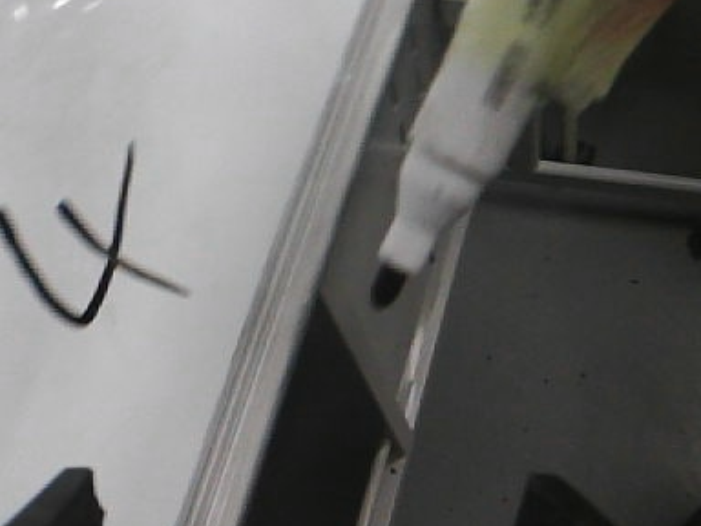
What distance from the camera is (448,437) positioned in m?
1.113

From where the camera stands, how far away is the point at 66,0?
0.861 ft

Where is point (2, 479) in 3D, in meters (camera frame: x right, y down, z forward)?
(-0.090, 0.056, 0.230)

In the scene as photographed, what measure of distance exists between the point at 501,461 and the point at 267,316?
0.861 metres

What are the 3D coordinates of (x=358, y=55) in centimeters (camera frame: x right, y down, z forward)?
(0.3, -7.5, 32.8)

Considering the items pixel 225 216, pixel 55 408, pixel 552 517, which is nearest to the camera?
pixel 552 517

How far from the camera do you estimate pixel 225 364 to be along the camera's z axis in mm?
276

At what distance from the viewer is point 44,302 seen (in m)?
0.245

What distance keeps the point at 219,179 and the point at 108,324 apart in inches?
2.38

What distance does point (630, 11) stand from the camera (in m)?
0.142

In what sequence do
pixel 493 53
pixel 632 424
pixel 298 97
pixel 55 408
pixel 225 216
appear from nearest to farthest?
pixel 493 53, pixel 55 408, pixel 225 216, pixel 298 97, pixel 632 424

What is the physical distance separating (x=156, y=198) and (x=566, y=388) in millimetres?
930

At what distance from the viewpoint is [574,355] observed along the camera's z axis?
1144 mm

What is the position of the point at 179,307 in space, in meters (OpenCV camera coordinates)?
(-0.052, 0.014, 0.270)

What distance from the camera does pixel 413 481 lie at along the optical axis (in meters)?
1.094

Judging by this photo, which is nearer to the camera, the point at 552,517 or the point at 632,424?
the point at 552,517

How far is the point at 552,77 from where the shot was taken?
5.55 inches

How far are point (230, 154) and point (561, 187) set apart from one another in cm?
100.9

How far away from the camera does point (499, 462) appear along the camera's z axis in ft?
3.580

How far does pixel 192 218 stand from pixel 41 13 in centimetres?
7.3

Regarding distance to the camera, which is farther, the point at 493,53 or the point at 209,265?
the point at 209,265

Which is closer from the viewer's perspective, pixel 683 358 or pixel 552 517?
pixel 552 517

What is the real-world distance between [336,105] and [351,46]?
0.081 ft
